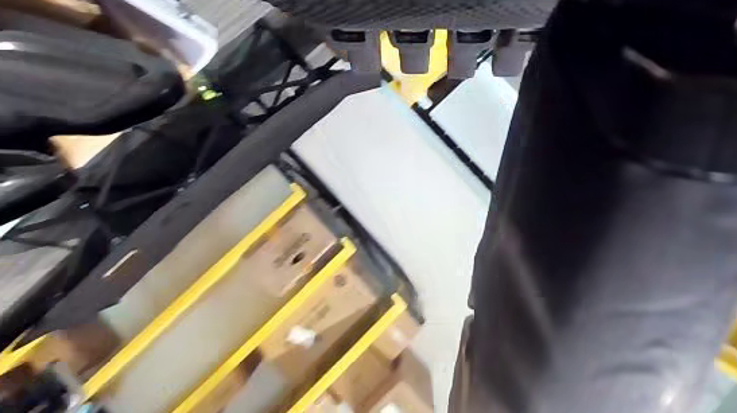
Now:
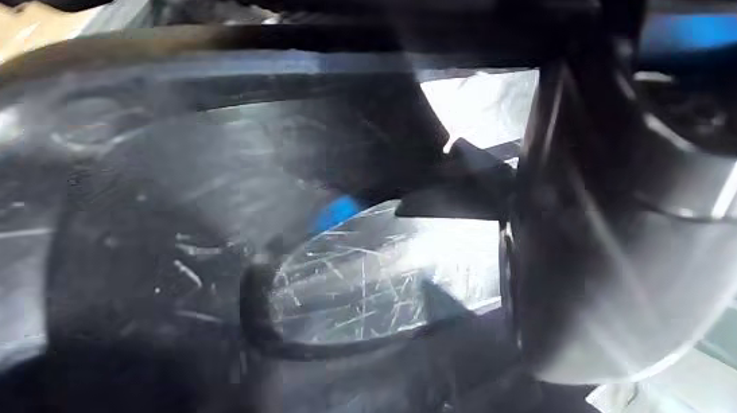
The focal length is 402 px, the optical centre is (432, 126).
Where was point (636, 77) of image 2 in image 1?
moved
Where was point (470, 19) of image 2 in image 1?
moved
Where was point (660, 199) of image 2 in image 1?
on the gripper
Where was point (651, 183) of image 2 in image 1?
on the gripper
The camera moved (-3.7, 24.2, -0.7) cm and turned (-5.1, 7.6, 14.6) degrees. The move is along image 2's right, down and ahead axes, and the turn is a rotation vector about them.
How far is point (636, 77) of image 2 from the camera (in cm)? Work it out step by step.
Same point in image 1: it moved, so can't triangulate
Estimated depth ≈ 4.5 cm
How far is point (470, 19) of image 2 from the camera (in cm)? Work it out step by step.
Same point in image 1: it moved, so can't triangulate
Estimated depth ≈ 6.9 cm
